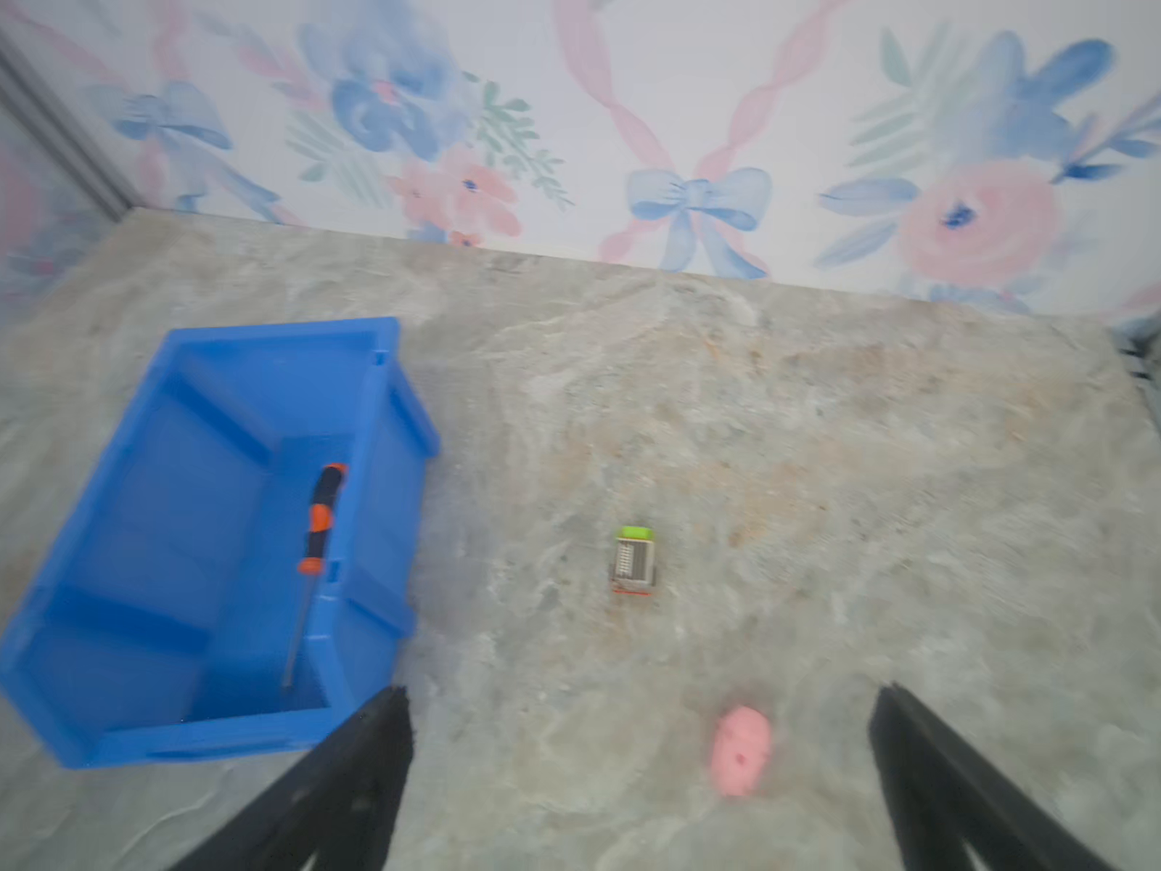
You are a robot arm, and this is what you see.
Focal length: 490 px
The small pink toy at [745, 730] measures 3.2 centimeters across.
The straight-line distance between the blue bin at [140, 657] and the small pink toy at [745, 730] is 36.0 centimeters.
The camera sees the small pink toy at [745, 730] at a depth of 29.0 centimeters.
